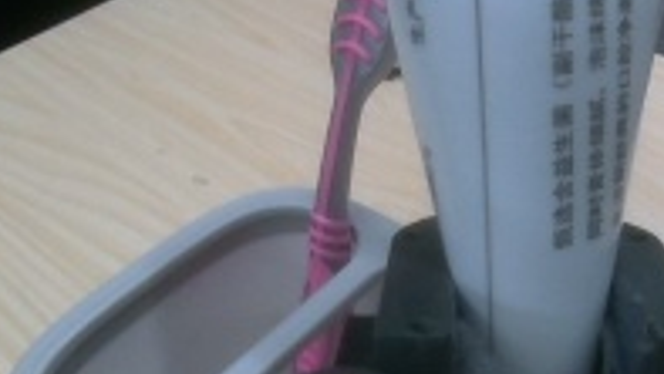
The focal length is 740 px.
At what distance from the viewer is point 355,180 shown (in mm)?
331

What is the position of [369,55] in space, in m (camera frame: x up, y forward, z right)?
(0.018, 0.103, 0.006)

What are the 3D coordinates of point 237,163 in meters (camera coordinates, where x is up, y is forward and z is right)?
(0.010, 0.353, -0.042)

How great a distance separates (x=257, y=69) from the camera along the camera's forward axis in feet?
1.337

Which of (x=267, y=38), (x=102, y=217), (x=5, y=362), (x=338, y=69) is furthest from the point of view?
(x=267, y=38)

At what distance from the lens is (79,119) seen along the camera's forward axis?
15.68 inches

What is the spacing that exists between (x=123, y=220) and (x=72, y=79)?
0.420ft

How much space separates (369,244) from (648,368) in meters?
0.077

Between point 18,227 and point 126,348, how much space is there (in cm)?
21.5

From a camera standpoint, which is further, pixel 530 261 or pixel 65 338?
pixel 65 338

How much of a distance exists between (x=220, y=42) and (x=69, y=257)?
16.3 cm

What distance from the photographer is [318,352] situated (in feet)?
0.417

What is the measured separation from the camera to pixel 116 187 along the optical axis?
1.158 feet

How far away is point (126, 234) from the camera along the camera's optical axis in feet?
1.080

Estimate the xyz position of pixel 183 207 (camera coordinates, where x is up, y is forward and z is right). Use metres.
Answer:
(-0.009, 0.335, -0.063)

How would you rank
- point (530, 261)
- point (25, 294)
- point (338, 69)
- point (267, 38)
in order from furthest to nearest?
1. point (267, 38)
2. point (25, 294)
3. point (338, 69)
4. point (530, 261)

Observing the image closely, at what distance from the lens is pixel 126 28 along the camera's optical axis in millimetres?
460

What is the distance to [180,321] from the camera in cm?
15.9

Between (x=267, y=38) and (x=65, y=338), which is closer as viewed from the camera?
(x=65, y=338)

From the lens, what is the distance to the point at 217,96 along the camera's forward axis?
0.395 m

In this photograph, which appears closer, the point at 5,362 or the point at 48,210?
the point at 5,362

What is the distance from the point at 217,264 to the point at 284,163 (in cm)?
18.9

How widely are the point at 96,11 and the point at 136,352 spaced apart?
0.371 metres
